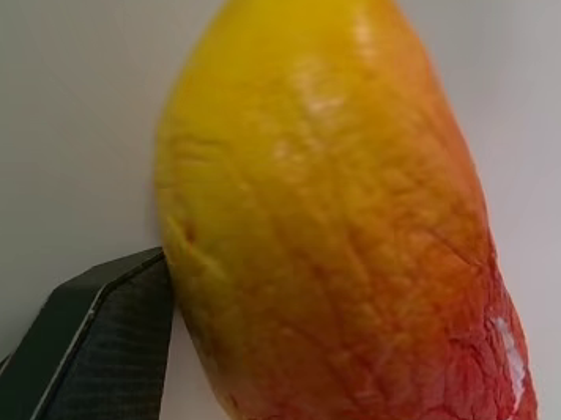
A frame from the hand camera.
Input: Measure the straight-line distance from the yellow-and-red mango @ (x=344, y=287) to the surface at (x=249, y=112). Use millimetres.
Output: 22
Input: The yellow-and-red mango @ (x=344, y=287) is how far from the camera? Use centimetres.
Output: 6.9
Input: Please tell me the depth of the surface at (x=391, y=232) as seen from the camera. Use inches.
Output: 2.7
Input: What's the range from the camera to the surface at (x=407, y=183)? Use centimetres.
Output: 6.9
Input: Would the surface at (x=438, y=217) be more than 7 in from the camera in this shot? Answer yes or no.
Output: No
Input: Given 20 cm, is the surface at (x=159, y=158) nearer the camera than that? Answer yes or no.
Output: Yes
